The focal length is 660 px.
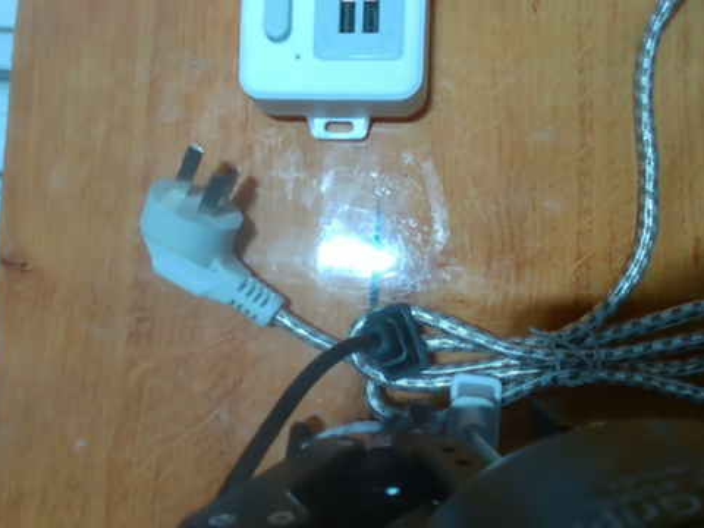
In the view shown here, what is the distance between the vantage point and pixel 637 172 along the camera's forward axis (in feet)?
0.862

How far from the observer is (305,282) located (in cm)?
27.9

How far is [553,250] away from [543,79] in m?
0.069

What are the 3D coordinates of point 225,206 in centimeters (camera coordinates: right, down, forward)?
(-5.1, -2.3, 26.7)

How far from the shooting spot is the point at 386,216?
27.5cm

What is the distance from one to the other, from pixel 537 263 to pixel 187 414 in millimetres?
160

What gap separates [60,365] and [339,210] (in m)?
0.138

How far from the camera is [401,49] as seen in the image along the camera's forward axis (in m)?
0.246

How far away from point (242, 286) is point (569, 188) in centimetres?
13.7

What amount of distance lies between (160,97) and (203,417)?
0.452 feet

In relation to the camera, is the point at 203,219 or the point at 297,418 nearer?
the point at 203,219

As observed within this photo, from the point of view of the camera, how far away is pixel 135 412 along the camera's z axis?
0.287m

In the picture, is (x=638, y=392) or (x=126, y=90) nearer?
(x=638, y=392)

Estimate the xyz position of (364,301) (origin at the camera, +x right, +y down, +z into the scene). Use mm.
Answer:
(5, 16, 276)

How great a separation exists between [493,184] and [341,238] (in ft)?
0.219

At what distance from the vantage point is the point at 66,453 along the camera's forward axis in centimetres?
29.0

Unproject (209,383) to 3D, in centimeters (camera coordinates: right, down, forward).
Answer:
(-6.1, 5.1, 28.3)

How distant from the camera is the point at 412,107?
10.24 inches

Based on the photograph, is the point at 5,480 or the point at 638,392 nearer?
the point at 638,392

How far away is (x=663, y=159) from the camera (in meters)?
0.262

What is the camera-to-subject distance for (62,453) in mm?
290
